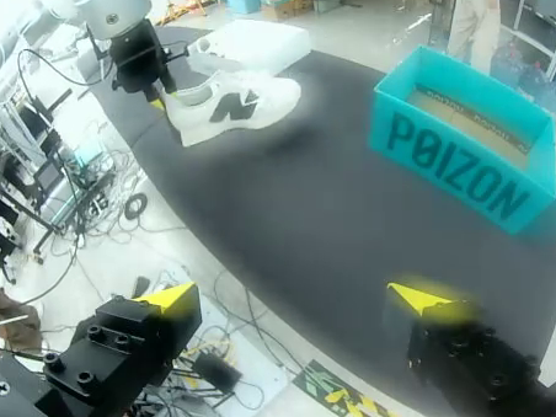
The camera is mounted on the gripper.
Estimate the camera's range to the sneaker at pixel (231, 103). The sneaker at pixel (231, 103) has a depth from the camera of 466 mm.
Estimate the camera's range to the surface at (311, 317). The surface at (311, 317) has a depth from the camera of 408 mm.
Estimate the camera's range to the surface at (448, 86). The surface at (448, 86) has a depth from the camera of 526 mm.
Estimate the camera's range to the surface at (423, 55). The surface at (423, 55) has a depth from the camera of 509 mm.
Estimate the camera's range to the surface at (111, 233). The surface at (111, 233) has a depth from the camera of 1529 mm.
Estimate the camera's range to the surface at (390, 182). The surface at (390, 182) has a depth from the camera of 501 mm.
